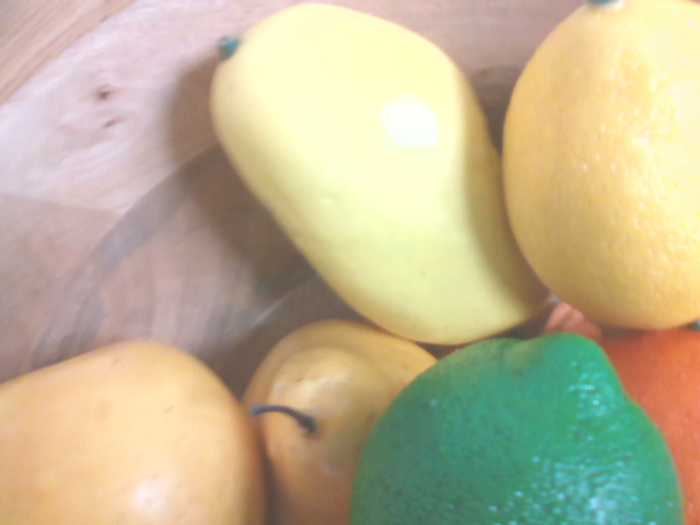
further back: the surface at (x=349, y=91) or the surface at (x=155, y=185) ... the surface at (x=155, y=185)
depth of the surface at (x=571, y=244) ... 15.0 cm
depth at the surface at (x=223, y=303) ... 20.3 cm
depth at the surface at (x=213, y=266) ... 19.9 cm
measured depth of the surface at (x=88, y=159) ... 18.2 cm
